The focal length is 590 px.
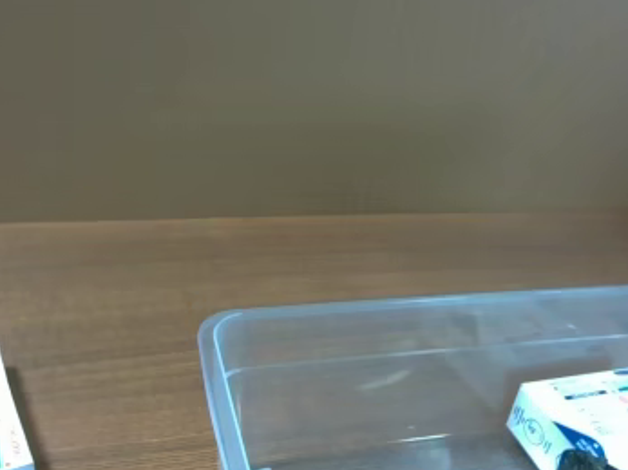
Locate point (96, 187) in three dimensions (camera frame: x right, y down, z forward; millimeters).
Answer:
(-219, -48, 582)

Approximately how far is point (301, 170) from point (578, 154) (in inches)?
13.45

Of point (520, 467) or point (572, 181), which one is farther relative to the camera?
point (572, 181)

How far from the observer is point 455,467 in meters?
0.339

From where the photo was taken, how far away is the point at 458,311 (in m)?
0.320

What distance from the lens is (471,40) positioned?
0.625 meters

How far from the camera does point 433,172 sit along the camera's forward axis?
2.240 ft

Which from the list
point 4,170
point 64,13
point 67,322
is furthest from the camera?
point 4,170

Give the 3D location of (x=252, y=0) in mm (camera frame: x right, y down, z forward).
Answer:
(-57, -214, 547)

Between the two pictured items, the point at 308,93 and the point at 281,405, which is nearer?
the point at 281,405

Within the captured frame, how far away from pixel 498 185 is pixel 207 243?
35.8 centimetres

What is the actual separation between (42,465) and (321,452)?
0.156 metres

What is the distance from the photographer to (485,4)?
0.611m

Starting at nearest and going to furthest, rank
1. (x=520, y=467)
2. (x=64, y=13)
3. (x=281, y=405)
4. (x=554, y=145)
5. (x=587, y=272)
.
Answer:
(x=281, y=405), (x=520, y=467), (x=64, y=13), (x=587, y=272), (x=554, y=145)

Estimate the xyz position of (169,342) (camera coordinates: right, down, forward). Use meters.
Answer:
(-0.106, 0.079, 0.419)

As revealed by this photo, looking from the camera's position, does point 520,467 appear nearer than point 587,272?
Yes

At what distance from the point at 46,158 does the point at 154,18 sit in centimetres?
16.8

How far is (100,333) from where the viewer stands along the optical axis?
0.422 meters

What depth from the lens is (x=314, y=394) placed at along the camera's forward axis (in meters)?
0.317

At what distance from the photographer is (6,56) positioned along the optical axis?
20.02 inches

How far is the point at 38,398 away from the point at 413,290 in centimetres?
32.1

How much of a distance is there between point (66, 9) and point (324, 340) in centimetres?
39.2

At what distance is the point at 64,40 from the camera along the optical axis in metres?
0.516
